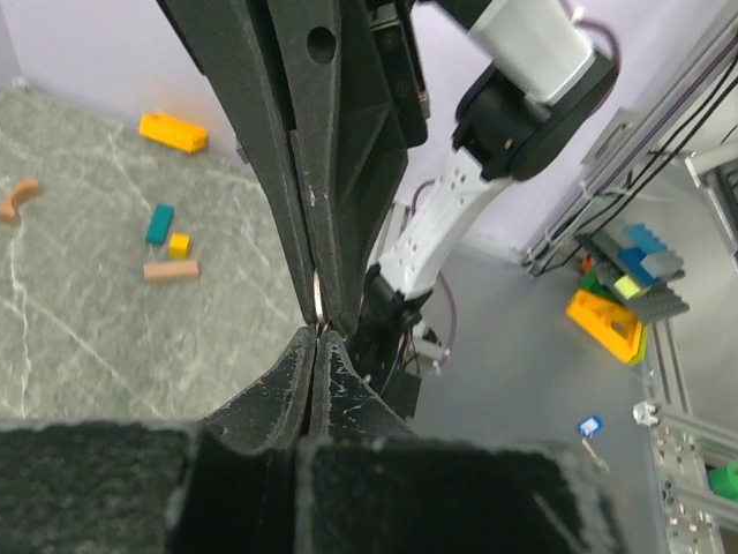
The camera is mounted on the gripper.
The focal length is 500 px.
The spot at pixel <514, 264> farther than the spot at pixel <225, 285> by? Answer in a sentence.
In this image, the spot at pixel <514, 264> is behind the spot at pixel <225, 285> by roughly 20.7 centimeters.

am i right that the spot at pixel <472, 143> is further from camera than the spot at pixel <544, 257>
No

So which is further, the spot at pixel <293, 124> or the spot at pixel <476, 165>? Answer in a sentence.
Of the pair the spot at pixel <293, 124> and the spot at pixel <476, 165>, the one farther out is the spot at pixel <476, 165>.

